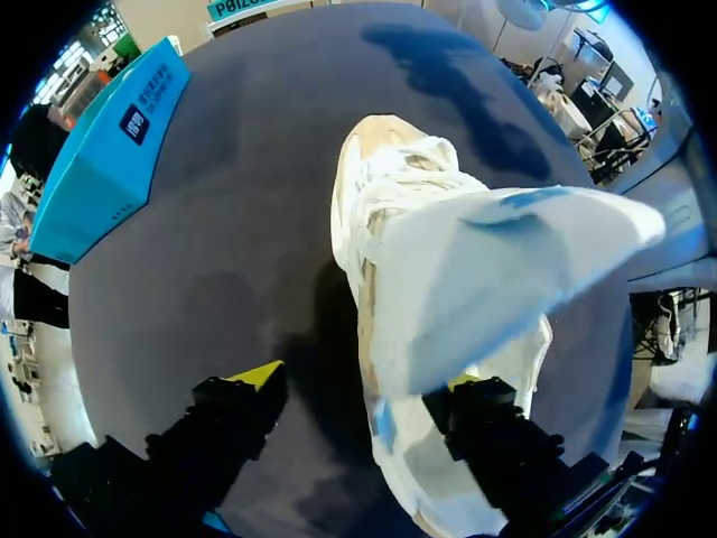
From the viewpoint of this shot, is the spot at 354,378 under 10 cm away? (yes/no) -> no
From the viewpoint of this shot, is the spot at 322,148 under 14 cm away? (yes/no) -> no
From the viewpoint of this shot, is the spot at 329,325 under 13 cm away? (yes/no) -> no
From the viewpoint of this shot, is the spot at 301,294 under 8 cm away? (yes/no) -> no
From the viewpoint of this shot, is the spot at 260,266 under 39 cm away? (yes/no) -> yes
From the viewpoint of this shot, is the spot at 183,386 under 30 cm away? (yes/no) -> yes
